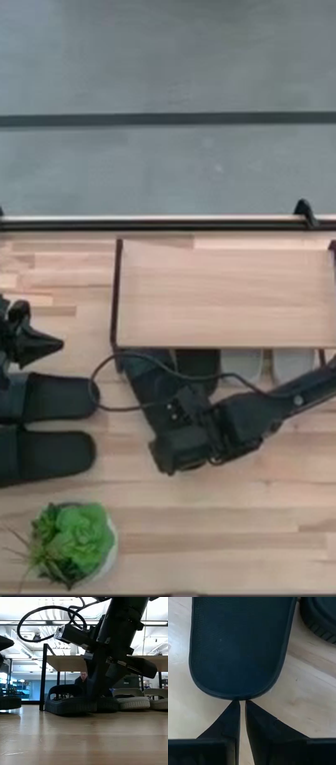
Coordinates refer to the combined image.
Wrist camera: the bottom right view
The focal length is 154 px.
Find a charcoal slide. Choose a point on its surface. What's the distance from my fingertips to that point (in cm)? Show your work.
Where the fingertips would meet: pixel (245, 706), depth: about 10.9 cm
Charcoal slide: pixel (241, 644), depth: about 12.1 cm
Forward = object depth - fingertip depth = 12.1 - 10.9 = 1.2 cm
Right of the fingertips: about -0.2 cm
Down from the fingertips: about -4.8 cm
Straight-line distance = sqrt(forward^2 + right^2 + down^2) = sqrt(1.2^2 + (-0.2)^2 + (-4.8)^2) = 5.0 cm
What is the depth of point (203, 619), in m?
0.13
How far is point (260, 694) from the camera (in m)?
0.12
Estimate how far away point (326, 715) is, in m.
0.13
